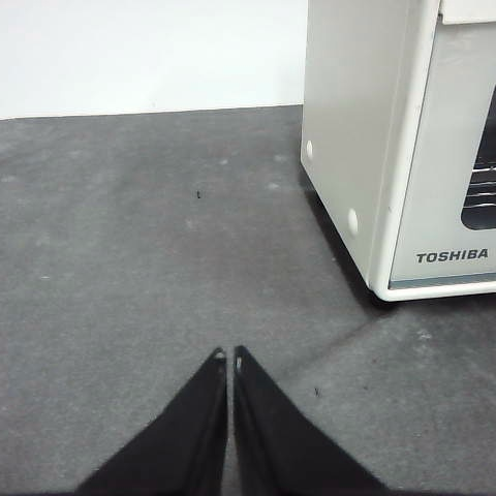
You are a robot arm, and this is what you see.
- What planar move lines the claw up with the oven seen at (358,135), no forward motion? [inches] Round it.
= right: 3; up: 1
- Project the fingertip-to-oven seen at (358,135) vector onto the approach axis: how long is it? [inches] Round it. Digits only.
= 7
